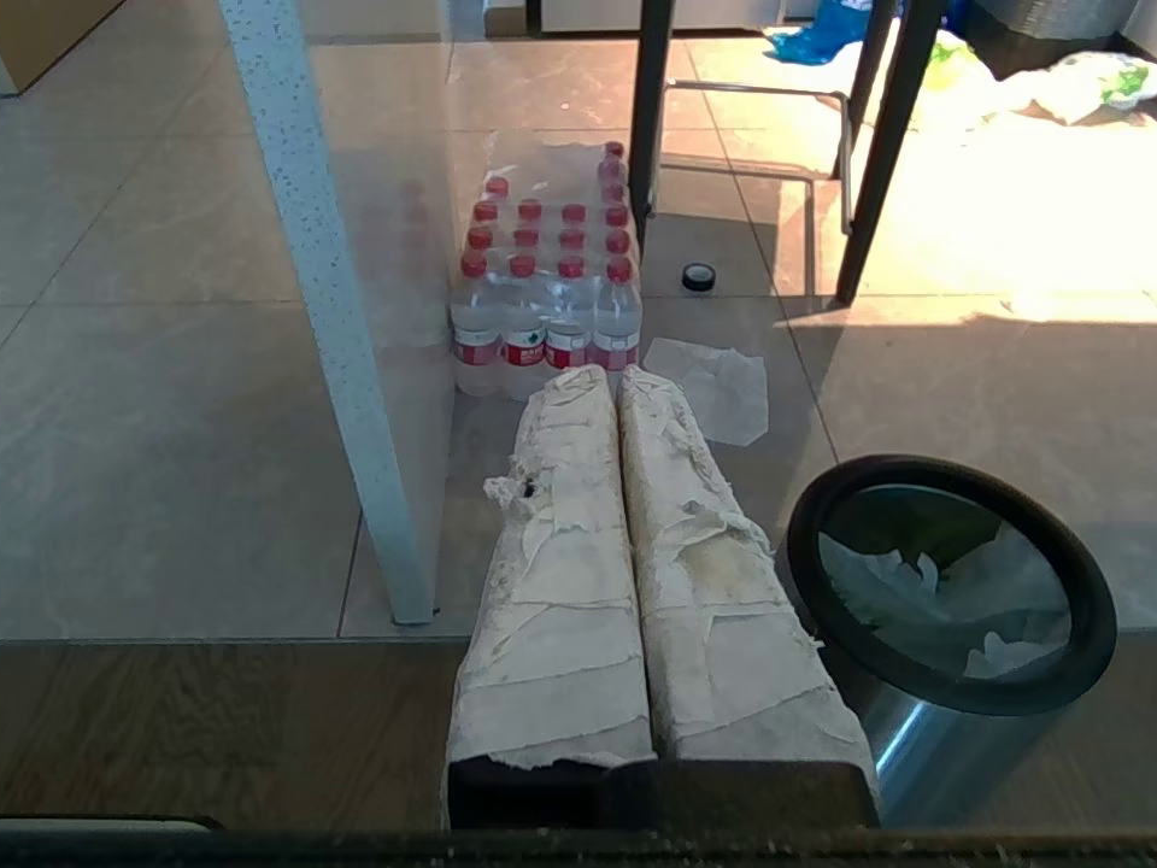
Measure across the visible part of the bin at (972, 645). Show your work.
Real size ~ 22.1 cm
Edge pixels: (899, 456), (1017, 762)
Size in pixels = sqrt((1017 - 899)**2 + (762 - 456)**2) = 328 px
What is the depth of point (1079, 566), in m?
0.55
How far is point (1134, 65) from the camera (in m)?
1.75
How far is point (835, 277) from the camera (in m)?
1.34
